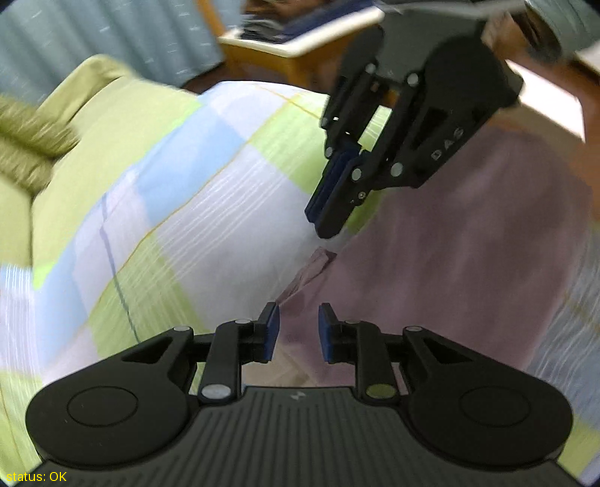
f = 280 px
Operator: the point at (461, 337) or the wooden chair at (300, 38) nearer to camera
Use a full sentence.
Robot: Weighing the point at (461, 337) against the wooden chair at (300, 38) for camera distance, the nearer is the point at (461, 337).
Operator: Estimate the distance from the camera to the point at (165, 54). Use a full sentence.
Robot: The point at (165, 54) lies at roughly 106.7 centimetres from the camera.
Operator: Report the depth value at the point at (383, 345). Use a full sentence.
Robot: The camera is separated from the point at (383, 345) by 8.4 centimetres.
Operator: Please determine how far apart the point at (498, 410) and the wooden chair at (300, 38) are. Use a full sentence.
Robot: In the real scene, the point at (498, 410) and the wooden chair at (300, 38) are separated by 68.3 centimetres, point to point.
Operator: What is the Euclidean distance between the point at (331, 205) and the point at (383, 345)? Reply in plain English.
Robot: Straight-line distance, the point at (331, 205) to the point at (383, 345): 9.5 centimetres.
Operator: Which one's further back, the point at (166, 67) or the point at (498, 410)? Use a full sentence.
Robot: From the camera's viewpoint, the farther of the point at (166, 67) and the point at (498, 410) is the point at (166, 67).
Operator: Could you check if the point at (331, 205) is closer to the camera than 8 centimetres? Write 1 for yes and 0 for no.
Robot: 0
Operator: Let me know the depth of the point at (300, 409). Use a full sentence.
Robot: The point at (300, 409) appears at a camera distance of 5.6 centimetres.
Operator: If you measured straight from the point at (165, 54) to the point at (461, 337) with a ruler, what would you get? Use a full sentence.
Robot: Going straight from the point at (165, 54) to the point at (461, 337) covers 161.4 centimetres.
